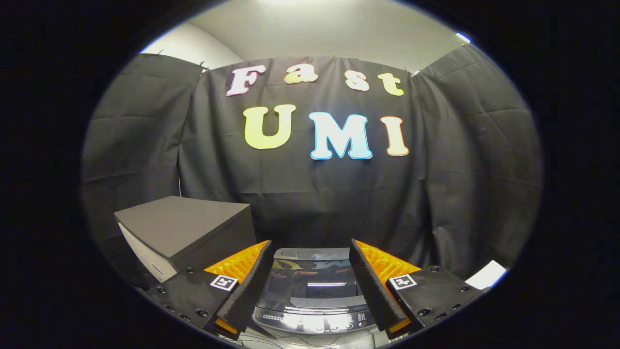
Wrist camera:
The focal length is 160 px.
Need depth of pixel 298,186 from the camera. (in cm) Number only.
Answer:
83.2
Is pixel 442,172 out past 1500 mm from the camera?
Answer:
no
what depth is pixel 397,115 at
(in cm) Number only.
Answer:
85.6
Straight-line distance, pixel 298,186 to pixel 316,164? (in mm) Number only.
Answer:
164
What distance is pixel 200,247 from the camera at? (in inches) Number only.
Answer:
7.9
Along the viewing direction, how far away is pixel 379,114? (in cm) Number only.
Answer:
85.5
